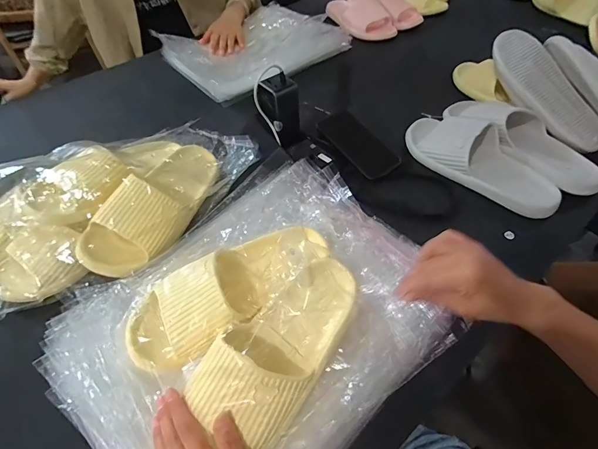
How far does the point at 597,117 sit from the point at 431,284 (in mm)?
577

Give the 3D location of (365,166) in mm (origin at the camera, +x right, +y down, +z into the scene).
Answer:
(115, -101, 583)

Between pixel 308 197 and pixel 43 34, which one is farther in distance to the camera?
pixel 43 34

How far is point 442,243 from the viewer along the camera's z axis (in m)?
0.34

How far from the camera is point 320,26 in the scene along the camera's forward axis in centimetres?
92.3

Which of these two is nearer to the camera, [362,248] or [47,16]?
[362,248]

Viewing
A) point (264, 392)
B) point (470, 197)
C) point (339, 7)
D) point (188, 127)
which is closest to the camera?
point (264, 392)

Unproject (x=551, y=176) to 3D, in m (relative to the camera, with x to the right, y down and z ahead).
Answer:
(0.416, -0.079, 0.554)

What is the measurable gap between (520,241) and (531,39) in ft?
1.40

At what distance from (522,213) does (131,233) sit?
0.58m

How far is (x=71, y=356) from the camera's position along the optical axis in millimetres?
375

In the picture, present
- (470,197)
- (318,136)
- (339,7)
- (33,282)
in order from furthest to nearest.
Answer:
(339,7) > (318,136) > (470,197) > (33,282)

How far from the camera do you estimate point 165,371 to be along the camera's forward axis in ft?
1.22

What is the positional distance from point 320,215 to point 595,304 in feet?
3.39

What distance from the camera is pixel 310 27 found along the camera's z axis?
91.8 cm

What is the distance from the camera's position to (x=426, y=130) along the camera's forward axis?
641mm

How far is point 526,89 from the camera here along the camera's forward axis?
24.58 inches

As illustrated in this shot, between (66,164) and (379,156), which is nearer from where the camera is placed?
(66,164)

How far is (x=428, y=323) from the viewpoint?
1.242ft

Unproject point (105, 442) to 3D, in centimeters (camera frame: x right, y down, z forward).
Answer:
(-20.1, 22.6, 35.0)

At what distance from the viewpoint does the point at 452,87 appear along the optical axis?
77.9 centimetres

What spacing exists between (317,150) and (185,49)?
516 mm

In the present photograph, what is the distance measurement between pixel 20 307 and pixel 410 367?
491mm
